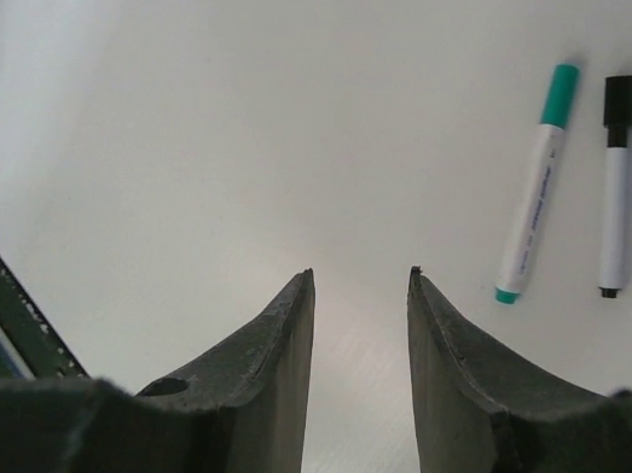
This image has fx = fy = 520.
[request] Does point x=549, y=73 or point x=21, y=42 sit farther from the camera? Tell me briefly.
[reply] Farther: point x=21, y=42
[request] Quick one: depth of point x=0, y=76? Tell me briefly.
[reply] Roughly 532 millimeters from the viewpoint.
[request] In this picture, how far from the camera is point x=278, y=375? Tell me briefly.
[reply] Close to 83 millimeters.
[request] Check whether the distance from the camera to point x=139, y=190 exceeds 300 millimeters. True or false?
[reply] True
[request] For the log: distance between point x=371, y=409 and point x=278, y=375? Tell me briefly.
[reply] Estimated: 243 millimeters.
